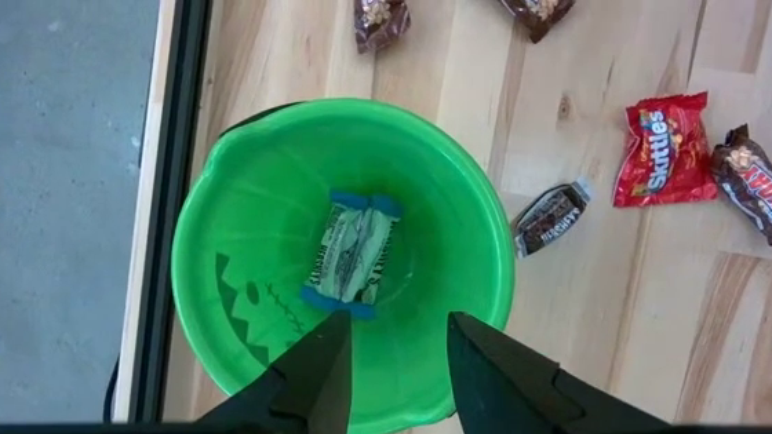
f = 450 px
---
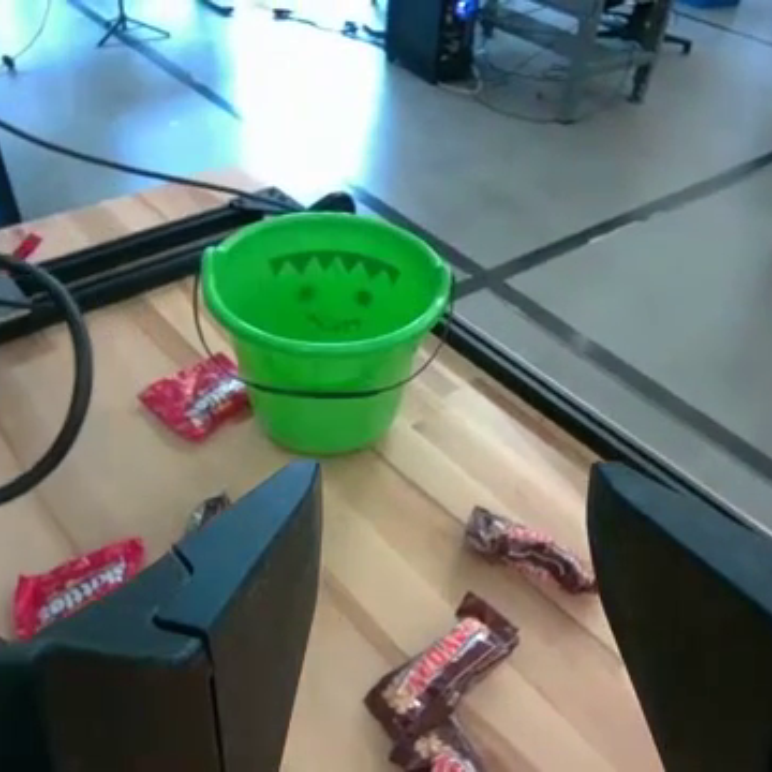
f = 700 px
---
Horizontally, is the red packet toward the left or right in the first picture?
right
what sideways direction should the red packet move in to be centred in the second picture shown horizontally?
right
